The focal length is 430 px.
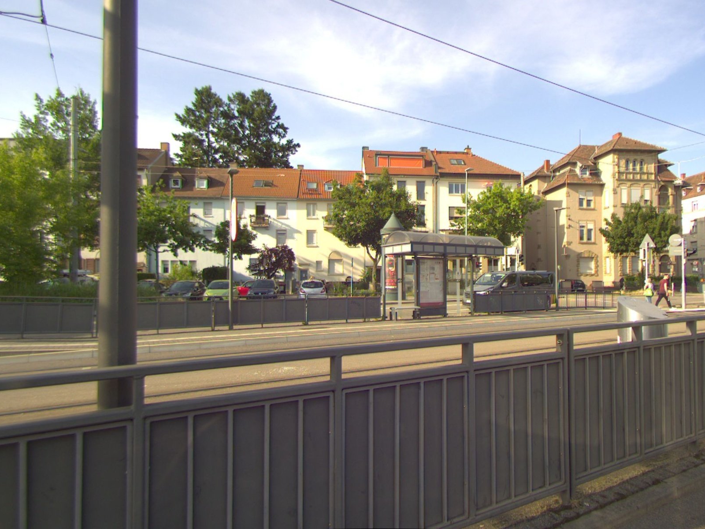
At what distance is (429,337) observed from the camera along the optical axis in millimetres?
10826

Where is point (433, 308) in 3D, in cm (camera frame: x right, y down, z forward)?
(310, 162, 1637)

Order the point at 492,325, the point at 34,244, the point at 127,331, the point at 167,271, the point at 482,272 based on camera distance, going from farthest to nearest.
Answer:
the point at 482,272
the point at 167,271
the point at 34,244
the point at 492,325
the point at 127,331

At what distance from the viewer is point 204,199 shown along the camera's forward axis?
48448 mm

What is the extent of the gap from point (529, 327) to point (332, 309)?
6303 mm

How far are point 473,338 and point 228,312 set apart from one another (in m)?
7.02

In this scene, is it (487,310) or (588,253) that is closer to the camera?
(487,310)

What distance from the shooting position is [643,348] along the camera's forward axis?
21.9ft

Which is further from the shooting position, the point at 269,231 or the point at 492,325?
the point at 269,231

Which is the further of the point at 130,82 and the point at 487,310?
the point at 487,310

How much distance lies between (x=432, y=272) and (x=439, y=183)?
3470 cm

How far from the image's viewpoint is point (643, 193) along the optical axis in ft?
158

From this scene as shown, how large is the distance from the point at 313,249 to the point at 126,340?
3908 centimetres

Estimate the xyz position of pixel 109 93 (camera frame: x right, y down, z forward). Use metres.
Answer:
(-0.75, -0.51, 1.40)

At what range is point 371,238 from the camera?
3860 centimetres

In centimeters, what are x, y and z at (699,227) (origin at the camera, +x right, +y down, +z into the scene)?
(5507, -567, 6515)

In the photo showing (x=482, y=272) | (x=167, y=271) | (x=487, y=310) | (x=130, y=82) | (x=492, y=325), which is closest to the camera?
(x=130, y=82)

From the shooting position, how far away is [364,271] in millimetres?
42929

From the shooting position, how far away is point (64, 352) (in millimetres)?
8879

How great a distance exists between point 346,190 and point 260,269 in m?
11.3

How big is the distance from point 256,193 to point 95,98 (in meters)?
48.0

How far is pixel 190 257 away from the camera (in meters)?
48.2

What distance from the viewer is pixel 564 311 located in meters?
15.9
